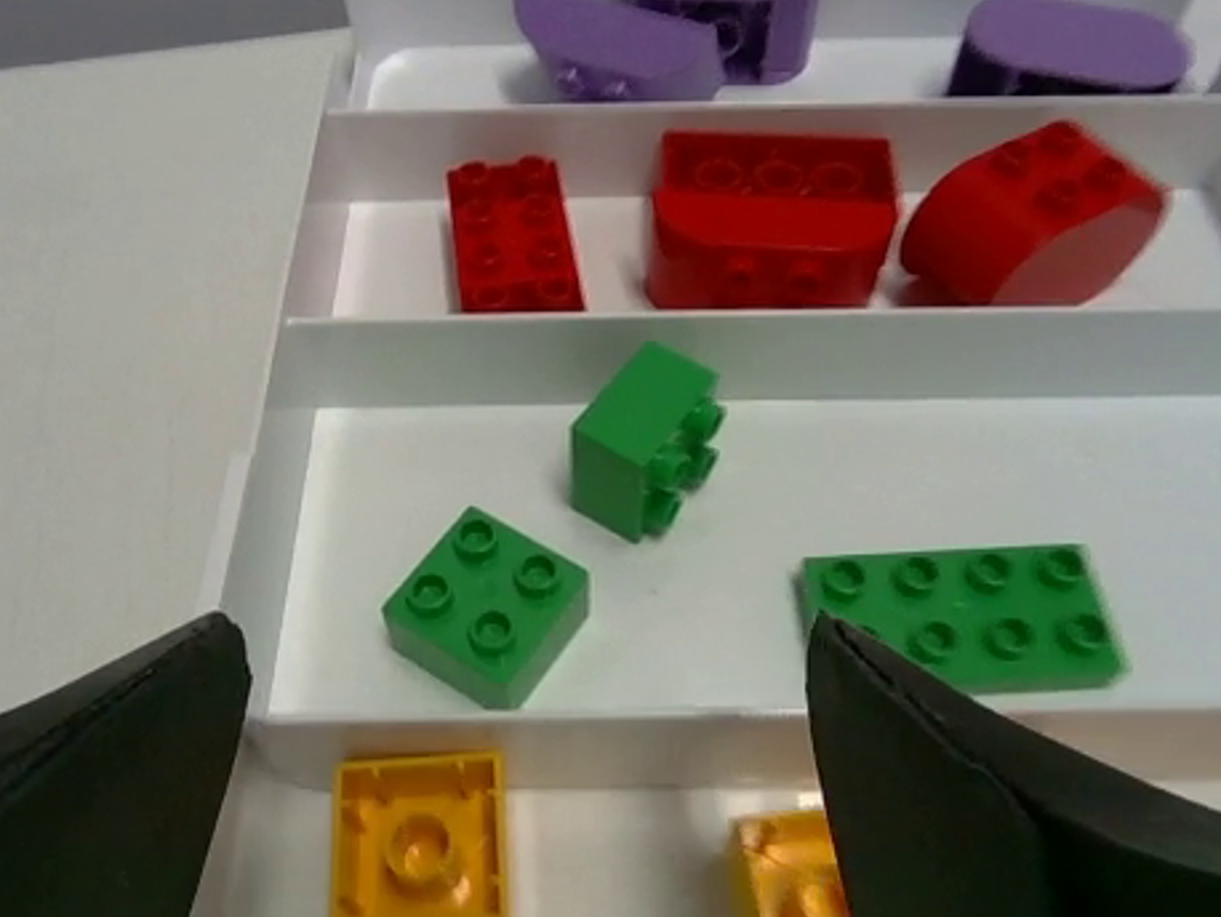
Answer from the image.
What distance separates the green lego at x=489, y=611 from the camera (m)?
0.213
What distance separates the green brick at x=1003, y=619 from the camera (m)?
0.219
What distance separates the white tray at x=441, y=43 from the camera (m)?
0.356
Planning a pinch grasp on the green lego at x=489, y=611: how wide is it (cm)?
3.4
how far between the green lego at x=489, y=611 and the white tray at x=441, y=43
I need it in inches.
9.2
